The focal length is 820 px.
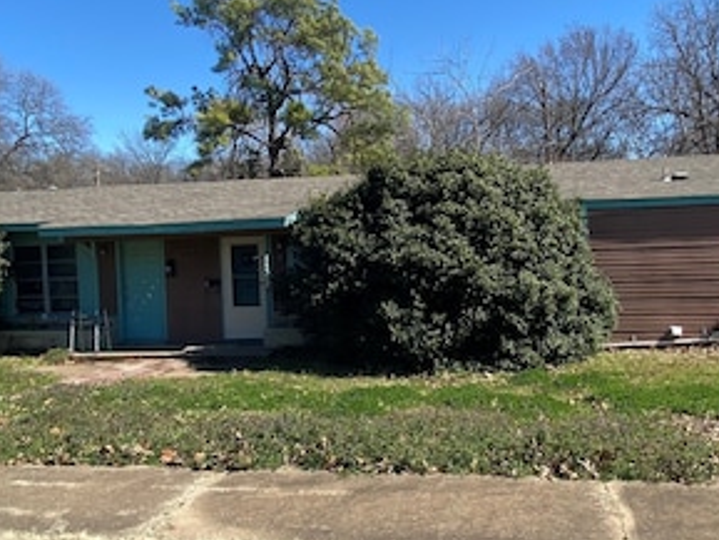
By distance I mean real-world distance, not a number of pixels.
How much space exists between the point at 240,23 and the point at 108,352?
786 inches

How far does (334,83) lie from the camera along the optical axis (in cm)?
3129

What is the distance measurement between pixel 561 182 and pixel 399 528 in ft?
39.3

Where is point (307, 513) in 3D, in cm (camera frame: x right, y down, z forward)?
(-31, 147, 494)

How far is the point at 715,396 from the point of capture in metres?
8.02

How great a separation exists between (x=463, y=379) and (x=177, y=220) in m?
6.77

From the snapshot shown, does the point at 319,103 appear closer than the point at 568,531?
No

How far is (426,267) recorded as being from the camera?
11.2 m

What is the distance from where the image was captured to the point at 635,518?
458cm

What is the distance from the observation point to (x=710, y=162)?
16.1 metres

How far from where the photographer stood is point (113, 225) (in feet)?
49.1

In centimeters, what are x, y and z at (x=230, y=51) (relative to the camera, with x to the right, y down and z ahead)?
(-498, -851, 3209)

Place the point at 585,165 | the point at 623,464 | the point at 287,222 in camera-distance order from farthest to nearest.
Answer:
the point at 585,165
the point at 287,222
the point at 623,464

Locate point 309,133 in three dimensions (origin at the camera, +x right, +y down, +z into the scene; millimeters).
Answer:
(-1899, -5349, 32134)

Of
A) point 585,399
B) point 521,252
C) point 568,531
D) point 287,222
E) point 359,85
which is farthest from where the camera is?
point 359,85

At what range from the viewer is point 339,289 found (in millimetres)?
11755

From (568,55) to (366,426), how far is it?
3062 centimetres

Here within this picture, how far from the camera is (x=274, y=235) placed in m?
14.9

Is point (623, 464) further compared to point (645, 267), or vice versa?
point (645, 267)

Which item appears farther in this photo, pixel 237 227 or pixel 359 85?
pixel 359 85

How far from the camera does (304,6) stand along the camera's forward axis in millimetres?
31599

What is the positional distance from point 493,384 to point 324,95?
23.5 metres

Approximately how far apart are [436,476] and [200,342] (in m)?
10.3
